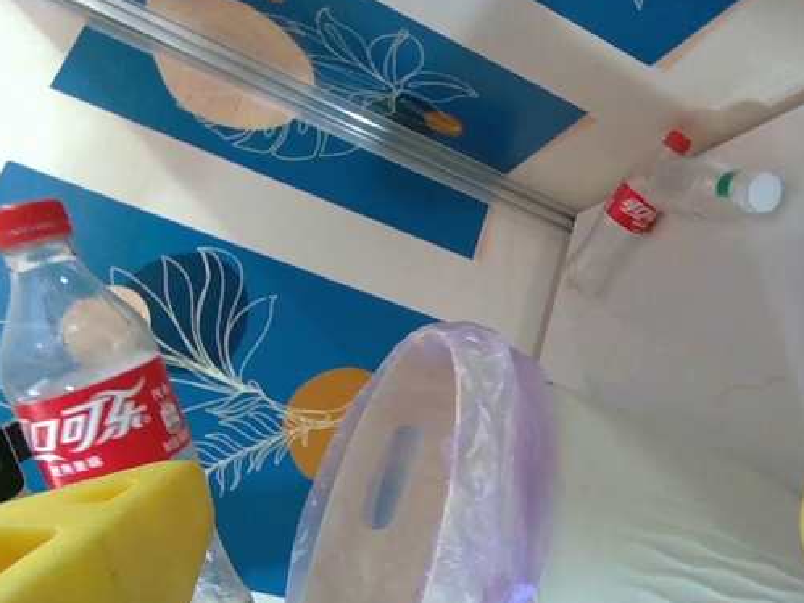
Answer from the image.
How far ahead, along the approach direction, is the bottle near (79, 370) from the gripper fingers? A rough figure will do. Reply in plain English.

The along-axis distance from the fingertips to the bottle near (79, 370) works out to 15cm.

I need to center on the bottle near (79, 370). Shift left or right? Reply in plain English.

Relative to the end effector, the bottle near (79, 370) falls on the left.

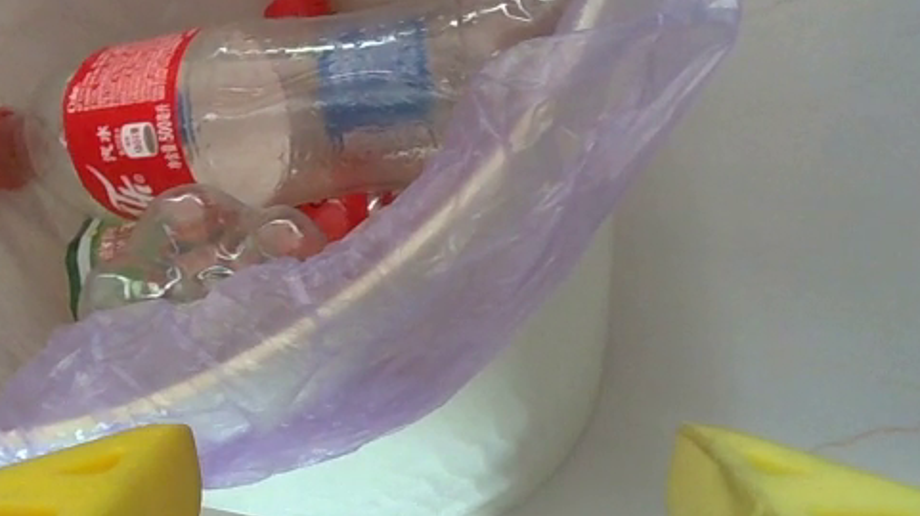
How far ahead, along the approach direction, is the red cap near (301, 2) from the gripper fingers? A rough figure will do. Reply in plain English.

The along-axis distance from the fingertips to the red cap near (301, 2) works out to 28cm.

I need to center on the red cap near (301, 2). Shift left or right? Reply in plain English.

Relative to the end effector, the red cap near (301, 2) falls on the left.

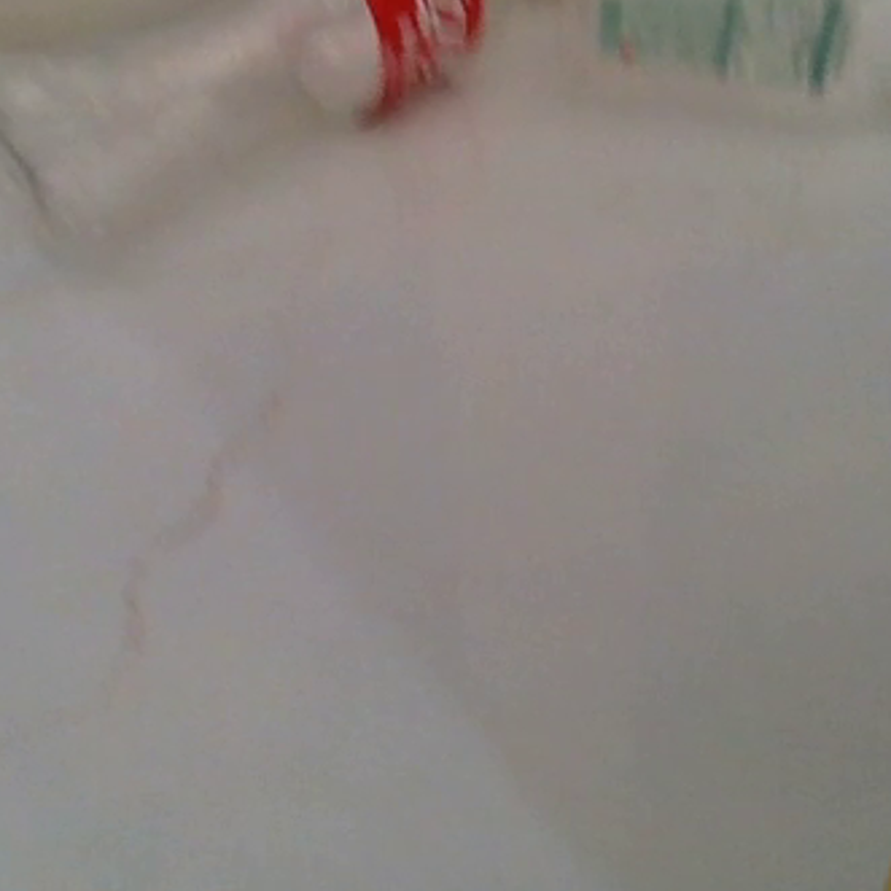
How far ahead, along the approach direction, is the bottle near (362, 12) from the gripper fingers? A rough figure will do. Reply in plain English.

The along-axis distance from the fingertips to the bottle near (362, 12) works out to 29cm.

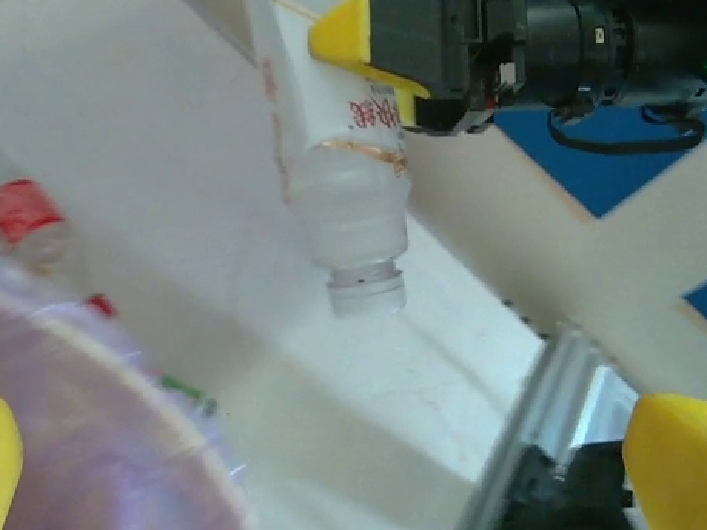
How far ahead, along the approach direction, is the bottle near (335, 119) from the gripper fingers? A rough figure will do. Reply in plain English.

The along-axis distance from the fingertips to the bottle near (335, 119) works out to 21cm.

